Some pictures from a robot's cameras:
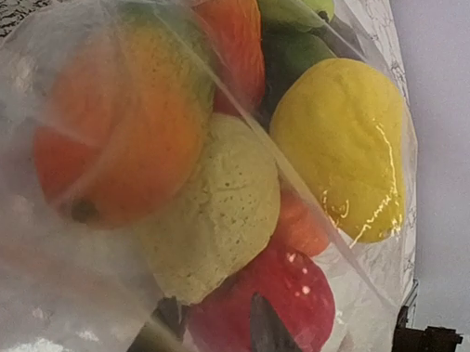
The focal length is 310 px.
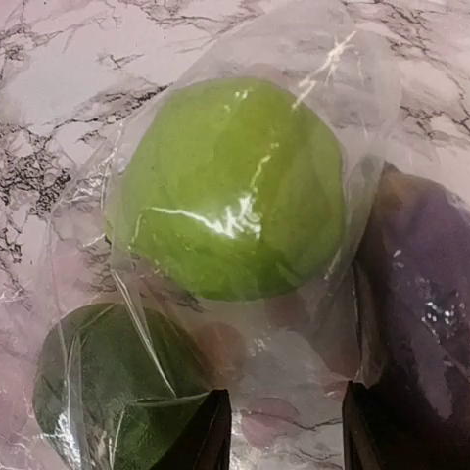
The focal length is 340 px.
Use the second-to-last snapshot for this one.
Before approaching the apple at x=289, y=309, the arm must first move 0.04 metres right and 0.04 metres down.
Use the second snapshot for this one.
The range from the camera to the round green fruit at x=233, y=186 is 0.09 metres.
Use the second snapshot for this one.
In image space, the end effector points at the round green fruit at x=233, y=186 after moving up.
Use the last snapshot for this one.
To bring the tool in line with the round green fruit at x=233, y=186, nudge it left.
